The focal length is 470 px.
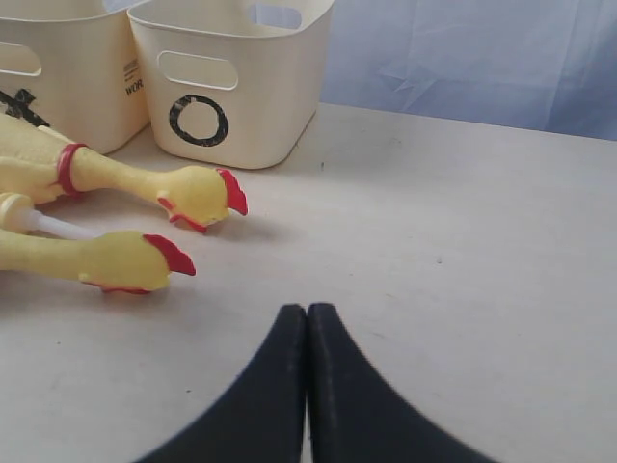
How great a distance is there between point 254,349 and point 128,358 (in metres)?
0.08

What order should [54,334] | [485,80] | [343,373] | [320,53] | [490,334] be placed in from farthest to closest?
[485,80]
[320,53]
[490,334]
[54,334]
[343,373]

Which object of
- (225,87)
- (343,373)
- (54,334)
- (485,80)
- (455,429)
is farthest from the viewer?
(485,80)

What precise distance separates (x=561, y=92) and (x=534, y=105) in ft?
0.13

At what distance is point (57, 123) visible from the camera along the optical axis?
0.48 meters

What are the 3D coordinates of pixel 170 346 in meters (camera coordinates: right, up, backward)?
(-0.093, -0.092, -0.324)

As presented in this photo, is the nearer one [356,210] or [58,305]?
[58,305]

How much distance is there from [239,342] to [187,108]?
25.6cm

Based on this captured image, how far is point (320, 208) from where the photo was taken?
18.36 inches

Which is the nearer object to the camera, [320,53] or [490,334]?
[490,334]

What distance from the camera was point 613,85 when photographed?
0.70 m

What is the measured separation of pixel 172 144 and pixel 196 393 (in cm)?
29.5

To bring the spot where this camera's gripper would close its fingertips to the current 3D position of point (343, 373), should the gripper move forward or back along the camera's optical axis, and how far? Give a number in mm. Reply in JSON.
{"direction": "back", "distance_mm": 37}

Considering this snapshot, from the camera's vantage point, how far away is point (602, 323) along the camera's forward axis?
0.36 metres

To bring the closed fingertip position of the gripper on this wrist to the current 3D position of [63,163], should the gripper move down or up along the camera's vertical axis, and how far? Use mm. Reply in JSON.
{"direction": "up", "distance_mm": 73}

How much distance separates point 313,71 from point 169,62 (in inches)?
6.67

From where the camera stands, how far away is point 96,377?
0.993 feet

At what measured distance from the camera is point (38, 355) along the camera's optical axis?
1.027ft

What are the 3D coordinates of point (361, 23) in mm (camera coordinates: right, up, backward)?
(82, 290, -738)

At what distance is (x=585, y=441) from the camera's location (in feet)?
0.94

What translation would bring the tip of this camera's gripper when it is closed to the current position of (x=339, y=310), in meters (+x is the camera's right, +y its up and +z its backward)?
(0.025, -0.043, -0.239)

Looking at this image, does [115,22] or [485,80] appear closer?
[115,22]

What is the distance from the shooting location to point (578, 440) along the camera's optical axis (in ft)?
0.94

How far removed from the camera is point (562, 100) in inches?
28.68

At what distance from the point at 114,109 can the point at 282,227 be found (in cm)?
22.5

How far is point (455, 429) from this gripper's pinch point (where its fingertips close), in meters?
0.21

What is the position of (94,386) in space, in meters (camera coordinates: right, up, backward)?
(-0.132, -0.109, -0.298)
